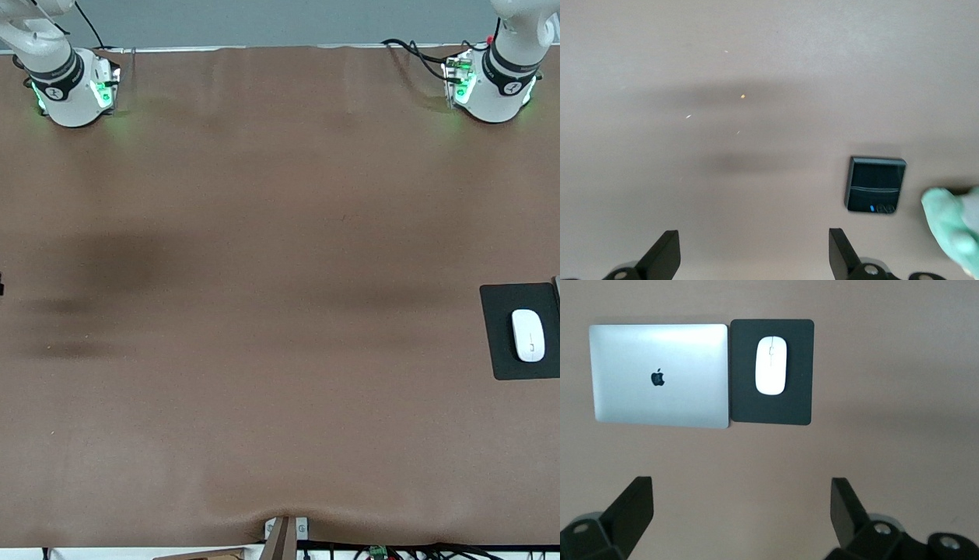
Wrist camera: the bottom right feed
[request] What's the approach distance from the fingertips to the mouse @ (x=770, y=365) (mm)? Just the number.
[reply] 436
[request] In the wrist view, how should the gripper be shifted to sit in line with the mouse @ (x=770, y=365) (mm)?
[reply] right 30, up 48
